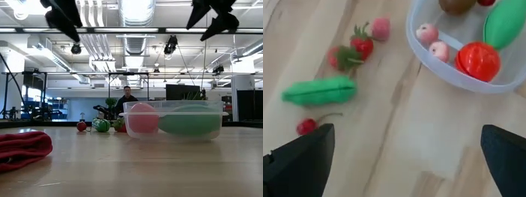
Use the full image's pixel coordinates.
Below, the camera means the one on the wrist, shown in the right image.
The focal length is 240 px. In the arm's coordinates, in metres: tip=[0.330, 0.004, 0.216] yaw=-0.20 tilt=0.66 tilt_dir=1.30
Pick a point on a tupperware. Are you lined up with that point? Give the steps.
Tupperware: at (497, 88)
Where the gripper would land if lowered vertically: (387, 158)
Gap right in the picture ≈ 0.124 m
Gap up in the picture ≈ 0.075 m
Picture right, in the arm's axes = (cos(yaw), sin(yaw)) = (cos(-0.20), sin(-0.20)) = (0.980, -0.199)
Picture up, in the arm's axes = (-sin(yaw), cos(yaw)) = (0.199, 0.980)
Move = gap right · picture right + gap up · picture up = 0.124 · (0.980, -0.199) + 0.075 · (0.199, 0.980) = (0.136, 0.049) m
Goal = tip + move = (0.330, 0.004) + (0.136, 0.049) = (0.466, 0.053) m
Distance to move = √(0.136² + 0.049²) = 0.145 m
Lined up (within 0.02 m)? 0.145 ≥ 0.02, so no
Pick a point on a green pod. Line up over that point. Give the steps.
Green pod: at (319, 91)
Where the gripper would land if lowered vertically: (387, 158)
Gap right in the picture ≈ -0.084 m
Gap up in the picture ≈ 0.078 m
Picture right, in the arm's axes = (cos(yaw), sin(yaw)) = (cos(-0.20), sin(-0.20)) = (0.980, -0.199)
Picture up, in the arm's axes = (-sin(yaw), cos(yaw)) = (0.199, 0.980)
Move = gap right · picture right + gap up · picture up = -0.084 · (0.980, -0.199) + 0.078 · (0.199, 0.980) = (-0.067, 0.093) m
Goal = tip + move = (0.330, 0.004) + (-0.067, 0.093) = (0.263, 0.097) m
Distance to move = √((-0.067)² + 0.093²) = 0.115 m
Lined up before the move (within 0.02 m)? 0.115 ≥ 0.02, so no
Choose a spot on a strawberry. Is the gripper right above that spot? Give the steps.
Strawberry: at (363, 45)
Where the gripper would land if lowered vertically: (387, 158)
Gap right in the picture ≈ -0.031 m
Gap up in the picture ≈ 0.140 m
Picture right, in the arm's axes = (cos(yaw), sin(yaw)) = (cos(-0.20), sin(-0.20)) = (0.980, -0.199)
Picture up, in the arm's axes = (-sin(yaw), cos(yaw)) = (0.199, 0.980)
Move = gap right · picture right + gap up · picture up = -0.031 · (0.980, -0.199) + 0.140 · (0.199, 0.980) = (-0.003, 0.143) m
Goal = tip + move = (0.330, 0.004) + (-0.003, 0.143) = (0.327, 0.147) m
Distance to move = √((-0.003)² + 0.143²) = 0.143 m
Lined up (within 0.02 m)? 0.143 ≥ 0.02, so no
